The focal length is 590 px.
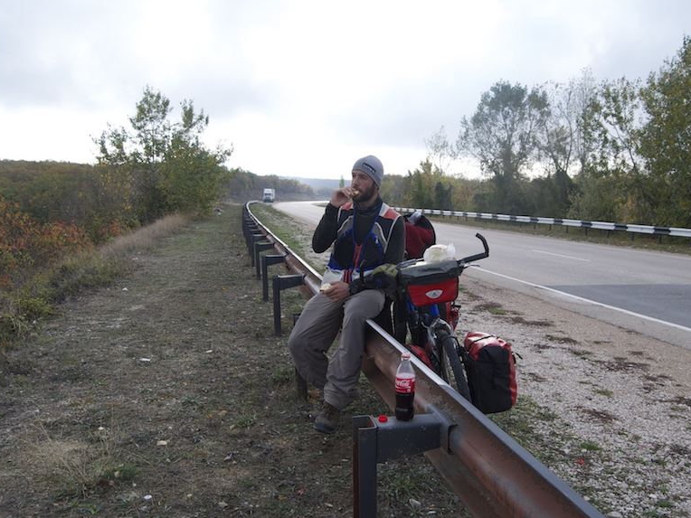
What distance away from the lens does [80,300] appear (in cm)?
822

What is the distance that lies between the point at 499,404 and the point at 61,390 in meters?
3.30

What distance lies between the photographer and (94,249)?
14681mm

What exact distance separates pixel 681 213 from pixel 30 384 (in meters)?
24.3

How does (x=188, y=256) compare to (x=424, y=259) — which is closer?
(x=424, y=259)

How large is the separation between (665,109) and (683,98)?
85cm

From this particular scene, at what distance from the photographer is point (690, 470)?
333cm

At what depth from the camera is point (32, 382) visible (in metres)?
4.77

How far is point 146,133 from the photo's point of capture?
108ft

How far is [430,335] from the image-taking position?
3.82 m

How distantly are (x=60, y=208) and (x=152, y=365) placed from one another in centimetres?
2217

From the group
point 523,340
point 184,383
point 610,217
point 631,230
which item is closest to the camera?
point 184,383

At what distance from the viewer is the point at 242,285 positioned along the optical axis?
31.0 ft

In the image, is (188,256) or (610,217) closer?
(188,256)

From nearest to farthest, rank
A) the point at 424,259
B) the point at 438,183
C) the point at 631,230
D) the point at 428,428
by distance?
the point at 428,428, the point at 424,259, the point at 631,230, the point at 438,183

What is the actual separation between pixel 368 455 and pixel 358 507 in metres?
0.21

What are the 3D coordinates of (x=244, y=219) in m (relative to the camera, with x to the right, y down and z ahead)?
(-2.81, -1.11, 16.59)

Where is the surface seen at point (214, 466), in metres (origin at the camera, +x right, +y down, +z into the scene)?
(-0.73, 1.17, 3.35)

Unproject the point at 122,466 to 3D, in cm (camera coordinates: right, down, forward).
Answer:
(-121, 112, 325)

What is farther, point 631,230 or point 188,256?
point 631,230

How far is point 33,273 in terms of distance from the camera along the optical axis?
12.5 m

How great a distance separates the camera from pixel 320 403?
4304 mm

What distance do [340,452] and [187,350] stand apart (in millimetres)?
2587
